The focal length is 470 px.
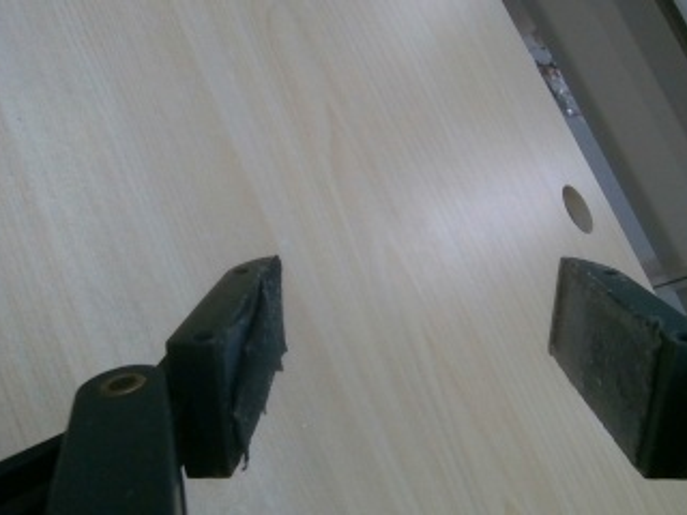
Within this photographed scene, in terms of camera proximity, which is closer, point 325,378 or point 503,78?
point 325,378

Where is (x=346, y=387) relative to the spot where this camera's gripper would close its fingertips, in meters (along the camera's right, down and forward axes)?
(-0.015, 0.051, 0.095)

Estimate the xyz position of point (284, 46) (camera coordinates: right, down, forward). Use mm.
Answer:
(-33, -119, 264)

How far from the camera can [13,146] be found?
0.540ft

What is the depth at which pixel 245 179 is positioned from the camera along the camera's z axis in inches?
8.46

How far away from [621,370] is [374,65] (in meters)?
0.277

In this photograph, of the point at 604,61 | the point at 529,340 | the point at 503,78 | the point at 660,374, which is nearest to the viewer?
the point at 660,374

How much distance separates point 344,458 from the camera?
19.4 cm

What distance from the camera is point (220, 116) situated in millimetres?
219

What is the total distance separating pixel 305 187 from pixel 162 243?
0.258 ft

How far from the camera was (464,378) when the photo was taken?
25.3 cm

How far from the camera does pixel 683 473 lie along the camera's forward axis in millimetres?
70

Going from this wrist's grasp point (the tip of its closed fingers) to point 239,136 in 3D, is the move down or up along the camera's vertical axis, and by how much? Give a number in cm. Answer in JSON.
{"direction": "up", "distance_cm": 6.3}

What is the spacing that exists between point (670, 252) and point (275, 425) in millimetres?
1492

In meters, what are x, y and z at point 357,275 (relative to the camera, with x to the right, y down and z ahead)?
(0.007, 0.009, 0.234)

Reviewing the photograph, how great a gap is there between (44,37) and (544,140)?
0.401 m

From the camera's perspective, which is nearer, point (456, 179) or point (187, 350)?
point (187, 350)

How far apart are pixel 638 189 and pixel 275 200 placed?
4.776 feet

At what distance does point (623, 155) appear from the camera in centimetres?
135.6

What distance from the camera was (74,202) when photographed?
16.9 cm

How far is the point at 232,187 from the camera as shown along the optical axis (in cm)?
21.0

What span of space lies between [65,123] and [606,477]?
36.3 centimetres

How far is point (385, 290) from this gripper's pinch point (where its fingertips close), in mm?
131

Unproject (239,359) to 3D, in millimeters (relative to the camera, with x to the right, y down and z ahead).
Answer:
(-16, 16, 75)

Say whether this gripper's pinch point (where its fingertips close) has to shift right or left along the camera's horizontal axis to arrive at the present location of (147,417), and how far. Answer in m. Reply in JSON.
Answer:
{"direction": "left", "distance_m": 0.041}

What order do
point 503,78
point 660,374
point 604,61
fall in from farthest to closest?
point 604,61
point 503,78
point 660,374

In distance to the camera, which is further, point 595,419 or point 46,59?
point 595,419
